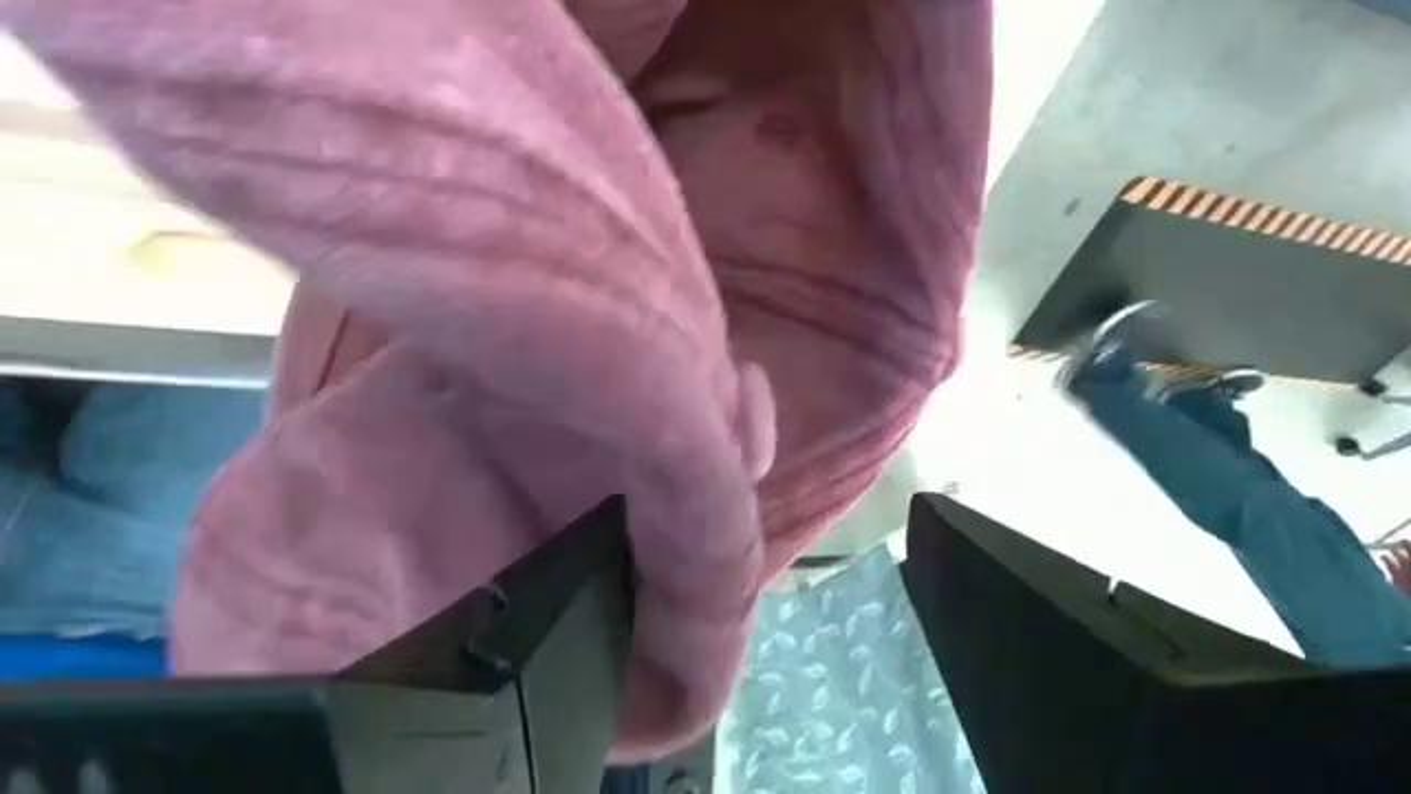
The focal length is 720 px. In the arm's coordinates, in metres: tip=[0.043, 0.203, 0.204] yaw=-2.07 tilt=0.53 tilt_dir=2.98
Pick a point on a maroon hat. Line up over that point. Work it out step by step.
Maroon hat: at (717, 497)
Spot straight below the gripper: (724, 299)
Gap right in the image ≈ -0.013 m
Gap up in the image ≈ 0.019 m (measured in the arm's xy plane; from this camera angle, the point appears below the landing spot)
Image right, in the arm's axes = (cos(yaw), sin(yaw)) = (cos(-2.07), sin(-2.07)) = (-0.479, -0.878)
Image up, in the arm's axes = (-sin(yaw), cos(yaw)) = (0.878, -0.479)
Move = gap right × image right + gap up × image up = -0.013 × (-0.479, -0.878) + 0.019 × (0.878, -0.479) = (0.023, 0.002) m
Goal = tip + move = (0.043, 0.203) + (0.023, 0.002) = (0.066, 0.205) m
Distance to move = √(0.023² + 0.002²) = 0.023 m
Lined up before moving (within 0.02 m)? 0.023 ≥ 0.02, so no
